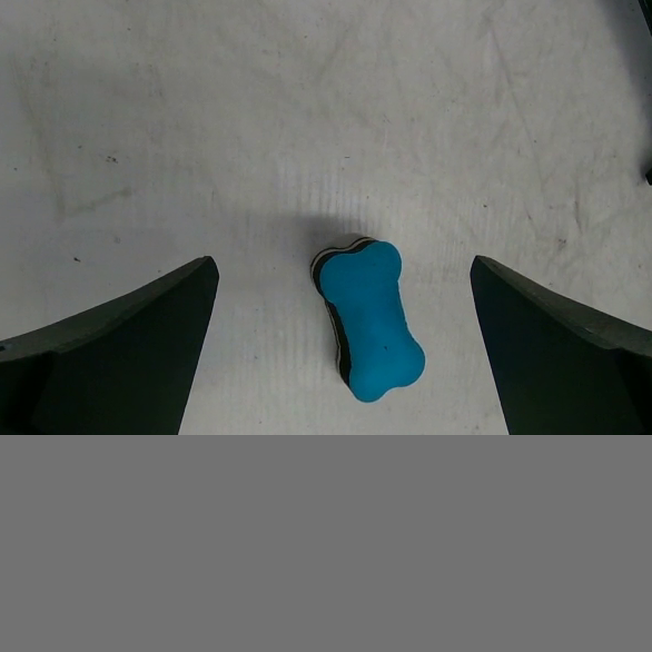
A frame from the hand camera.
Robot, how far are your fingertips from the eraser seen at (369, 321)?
I estimate 5.9 cm.
